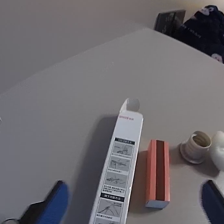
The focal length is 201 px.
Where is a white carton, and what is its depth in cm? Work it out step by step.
Location: (114, 181)
Edge pixels: (100, 176), (132, 183)
Apparent size = √((132 - 100)² + (183 - 176)²) = 33 px
Actual size ≈ 2.6 cm
Distance = focal length × actual size / apparent size = 201 × 2.6 / 33 = 15.8 cm
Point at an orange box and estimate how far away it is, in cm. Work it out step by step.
Location: (158, 173)
Edge pixels: (145, 174), (169, 174)
Apparent size = 169 - 145 = 24 px
Actual size ≈ 2.2 cm
Distance = focal length × actual size / apparent size = 201 × 2.2 / 24 = 18.4 cm
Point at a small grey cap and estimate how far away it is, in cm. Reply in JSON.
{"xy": [195, 146], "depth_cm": 20.2}
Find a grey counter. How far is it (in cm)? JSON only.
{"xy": [5, 137], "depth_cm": 19.0}
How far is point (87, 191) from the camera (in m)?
0.175
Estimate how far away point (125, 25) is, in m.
0.379
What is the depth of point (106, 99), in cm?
25.6
